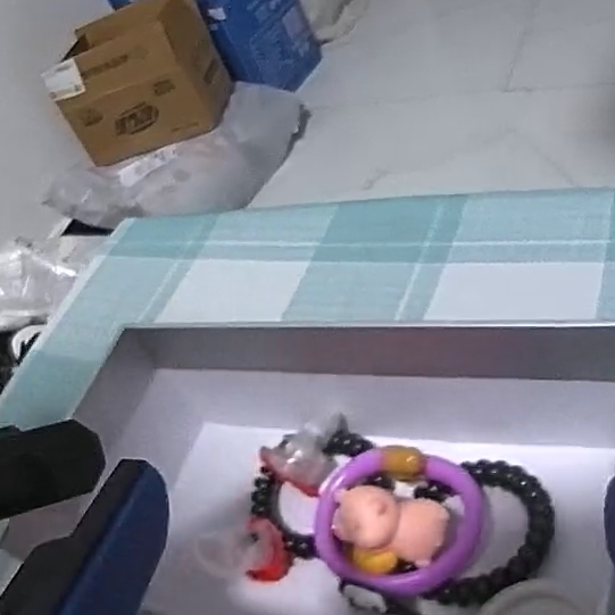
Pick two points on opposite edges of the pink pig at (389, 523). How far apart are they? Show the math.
True span ≈ 3.4 cm
Edge pixels: (336, 510), (446, 538)
Span in the image = √((446 − 336)² + (538 − 510)²) = 114 px
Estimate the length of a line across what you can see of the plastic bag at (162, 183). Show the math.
True span ≈ 43.8 cm
Edge pixels: (83, 221), (300, 117)
Span in the image = √((300 − 83)² + (221 − 117)²) = 241 px
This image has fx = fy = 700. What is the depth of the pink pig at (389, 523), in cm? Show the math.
Depth = focal length × true span / span in the image = 700 × 3.4 / 114 = 20.9 cm
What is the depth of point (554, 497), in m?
0.210
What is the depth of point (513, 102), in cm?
116.2
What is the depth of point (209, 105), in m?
1.141
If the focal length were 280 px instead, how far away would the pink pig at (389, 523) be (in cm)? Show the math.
Depth = focal length × true span / span in the image = 280 × 3.4 / 114 = 8.4 cm
